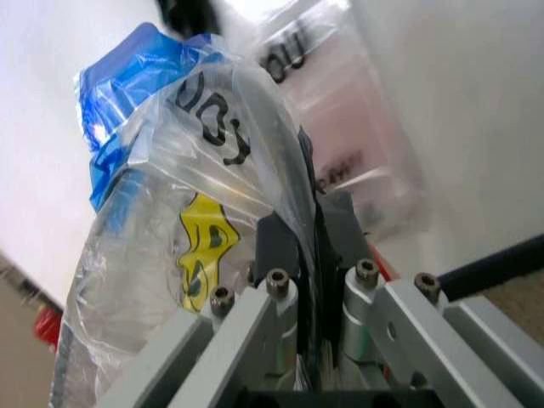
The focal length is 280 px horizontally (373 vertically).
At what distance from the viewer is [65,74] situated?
46.0cm

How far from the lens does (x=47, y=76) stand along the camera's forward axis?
1.535ft

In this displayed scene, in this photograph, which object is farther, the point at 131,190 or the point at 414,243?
the point at 414,243

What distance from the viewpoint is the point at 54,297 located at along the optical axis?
0.773m

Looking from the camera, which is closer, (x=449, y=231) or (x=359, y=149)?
(x=359, y=149)

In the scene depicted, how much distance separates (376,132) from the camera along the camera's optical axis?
0.337 m

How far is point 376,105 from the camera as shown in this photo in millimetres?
323

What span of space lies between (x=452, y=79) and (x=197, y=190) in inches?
13.79

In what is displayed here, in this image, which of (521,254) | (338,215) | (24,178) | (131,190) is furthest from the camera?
(24,178)

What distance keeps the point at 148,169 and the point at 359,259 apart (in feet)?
0.480

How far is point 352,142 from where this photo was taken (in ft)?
1.163

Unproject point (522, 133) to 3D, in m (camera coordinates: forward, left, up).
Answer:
(0.360, -0.331, 0.071)

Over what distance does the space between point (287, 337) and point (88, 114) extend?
0.194 meters

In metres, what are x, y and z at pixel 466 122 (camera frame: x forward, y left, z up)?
(0.368, -0.263, 0.083)

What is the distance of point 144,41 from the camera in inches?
7.26

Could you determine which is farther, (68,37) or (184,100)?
(68,37)

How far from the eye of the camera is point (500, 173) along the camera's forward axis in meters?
0.387

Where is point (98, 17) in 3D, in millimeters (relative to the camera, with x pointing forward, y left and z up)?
(407, 256, 210)

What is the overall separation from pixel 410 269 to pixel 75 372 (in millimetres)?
484

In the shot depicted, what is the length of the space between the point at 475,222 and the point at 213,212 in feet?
1.436

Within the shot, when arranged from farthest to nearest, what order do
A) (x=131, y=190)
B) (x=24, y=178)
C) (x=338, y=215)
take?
(x=24, y=178) → (x=131, y=190) → (x=338, y=215)

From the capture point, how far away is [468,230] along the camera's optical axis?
433 millimetres

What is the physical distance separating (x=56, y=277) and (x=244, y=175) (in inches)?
32.46
